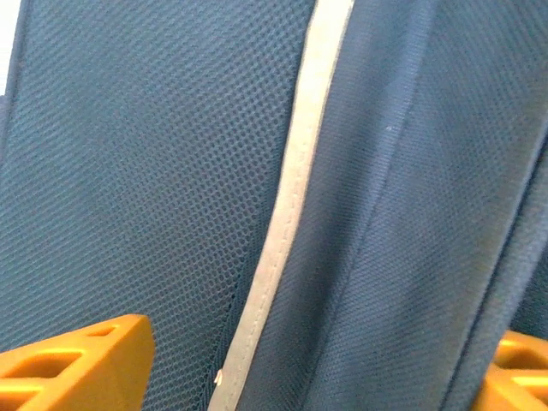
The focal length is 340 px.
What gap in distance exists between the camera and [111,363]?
0.072 meters

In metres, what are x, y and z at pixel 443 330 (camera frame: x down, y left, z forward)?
(0.027, -0.037, 0.071)

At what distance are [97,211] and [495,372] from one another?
117 mm

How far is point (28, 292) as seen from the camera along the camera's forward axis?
11.5 centimetres

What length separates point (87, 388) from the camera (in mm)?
64

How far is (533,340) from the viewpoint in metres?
0.070

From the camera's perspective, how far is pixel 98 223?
4.49 inches

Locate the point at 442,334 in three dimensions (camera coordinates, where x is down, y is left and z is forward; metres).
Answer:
(0.027, -0.036, 0.071)

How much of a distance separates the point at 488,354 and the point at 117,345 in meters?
0.077

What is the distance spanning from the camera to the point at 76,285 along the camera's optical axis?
0.372ft

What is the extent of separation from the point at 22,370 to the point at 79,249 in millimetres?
53

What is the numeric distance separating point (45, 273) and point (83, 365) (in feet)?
0.213

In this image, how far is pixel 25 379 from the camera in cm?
6.0

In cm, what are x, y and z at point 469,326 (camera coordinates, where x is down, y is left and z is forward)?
(2.4, -3.9, 6.5)

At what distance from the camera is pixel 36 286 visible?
115 millimetres

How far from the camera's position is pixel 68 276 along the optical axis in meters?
0.114
